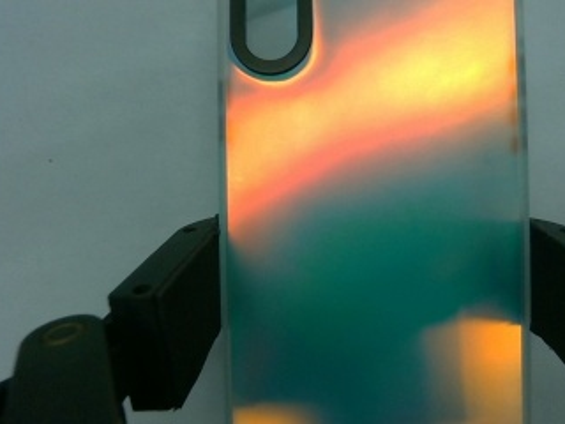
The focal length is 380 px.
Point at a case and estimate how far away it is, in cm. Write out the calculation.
Pixel: (373, 219)
Opposite edges: (226, 212), (525, 212)
Size in the image = 525 - 226 = 299 px
True size ≈ 6.3 cm
Distance = focal length · true size / size in the image = 380 · 6.3 / 299 = 8.0 cm
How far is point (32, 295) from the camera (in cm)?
10.1
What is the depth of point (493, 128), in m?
0.080
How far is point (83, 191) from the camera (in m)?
0.102
